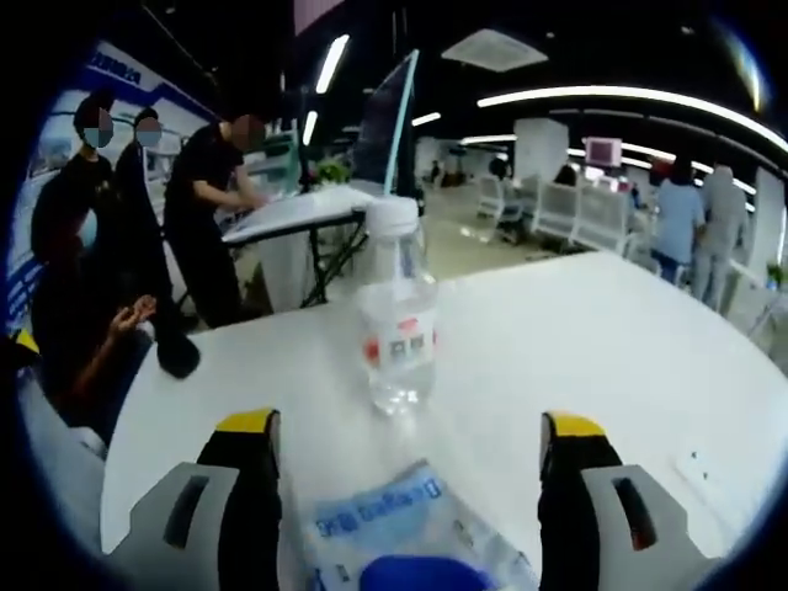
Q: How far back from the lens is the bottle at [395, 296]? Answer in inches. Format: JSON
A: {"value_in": 6.3}
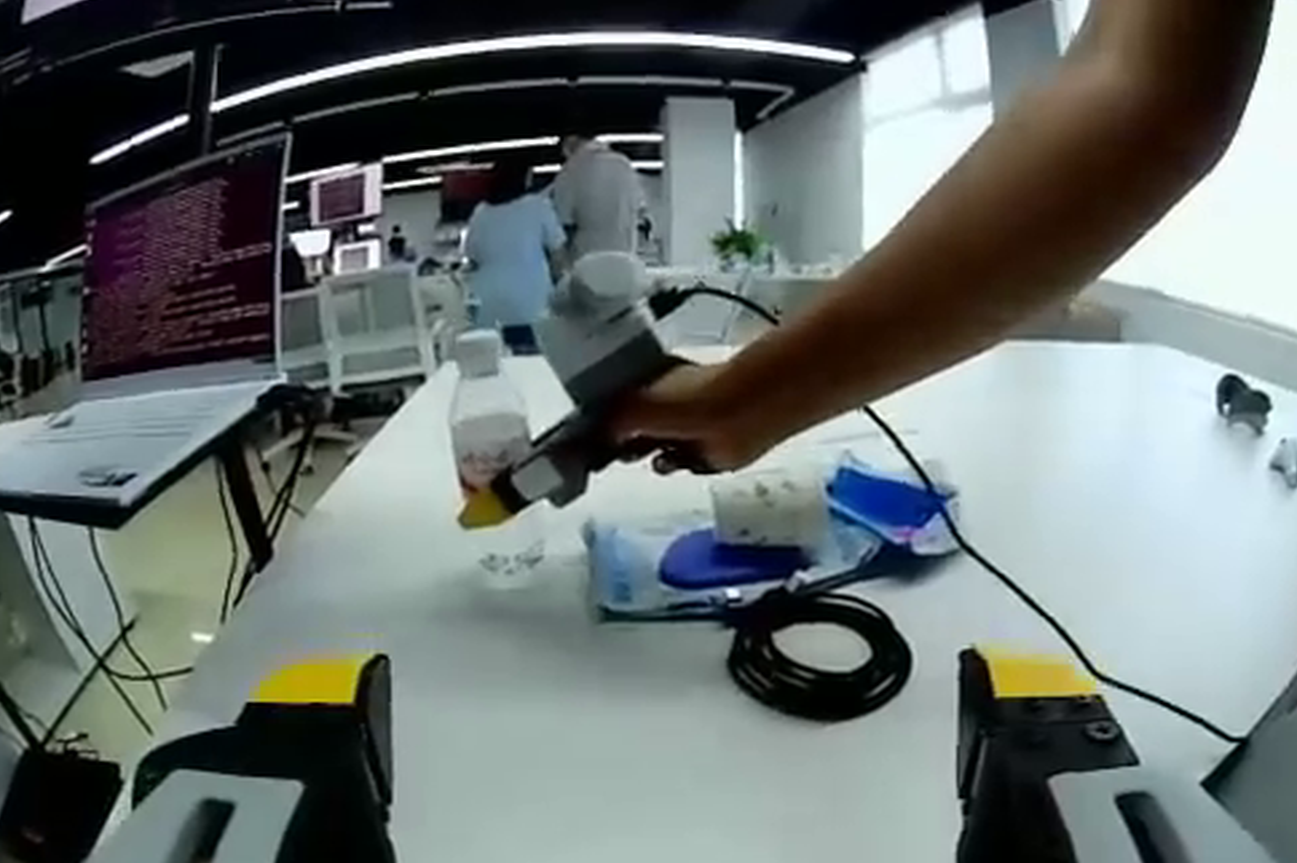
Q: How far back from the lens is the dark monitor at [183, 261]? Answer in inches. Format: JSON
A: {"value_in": 16.6}
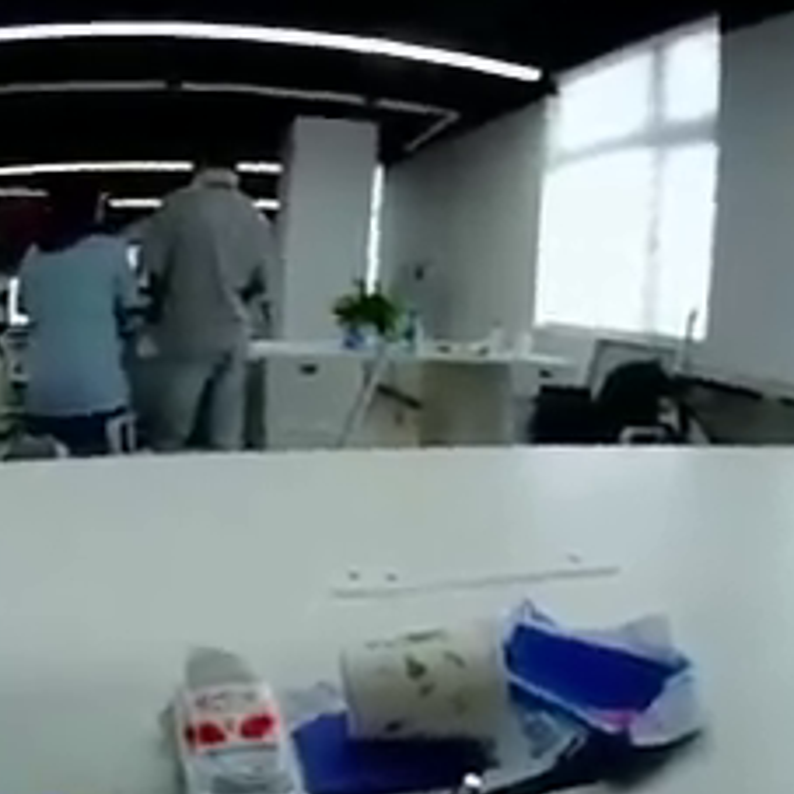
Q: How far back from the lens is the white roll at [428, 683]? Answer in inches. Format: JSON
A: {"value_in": 14.8}
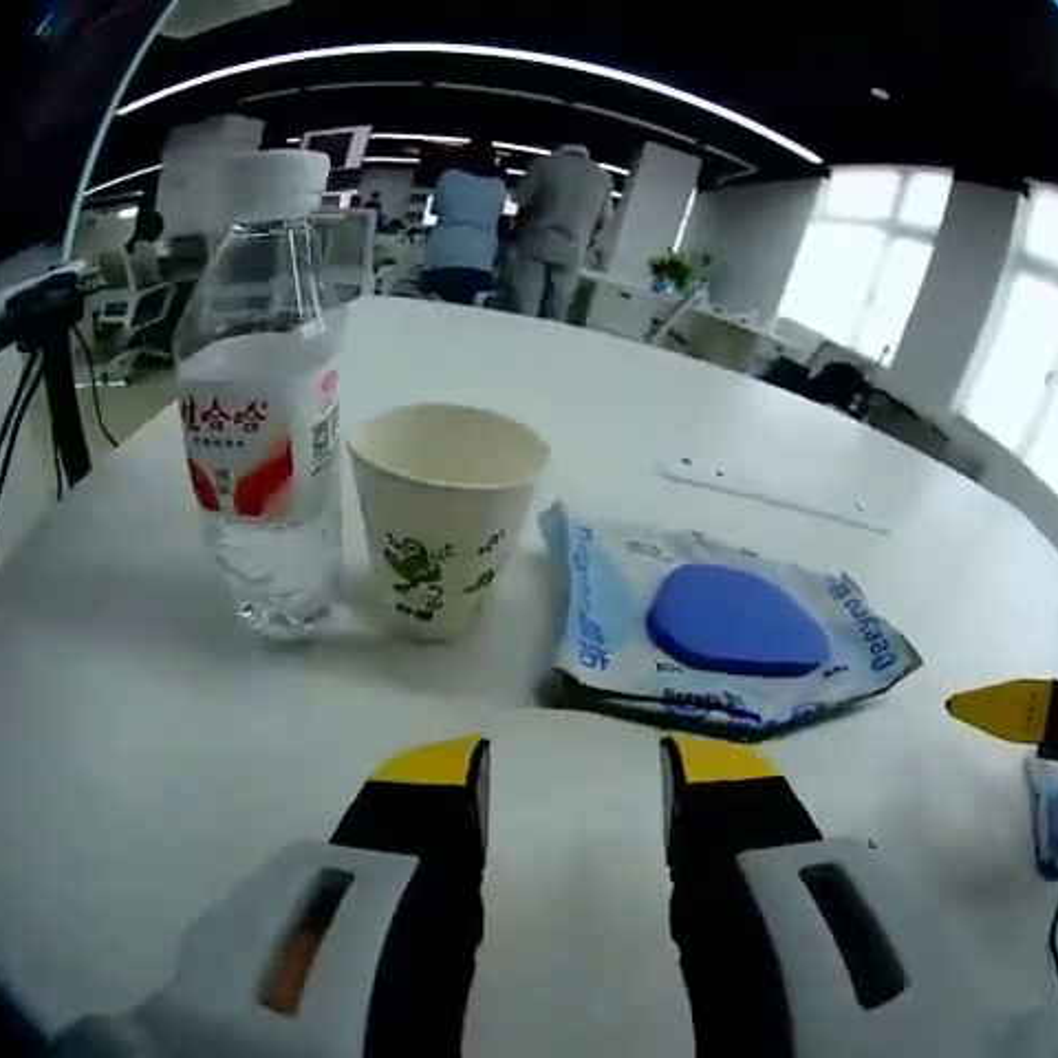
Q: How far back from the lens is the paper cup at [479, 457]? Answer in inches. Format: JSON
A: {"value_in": 7.6}
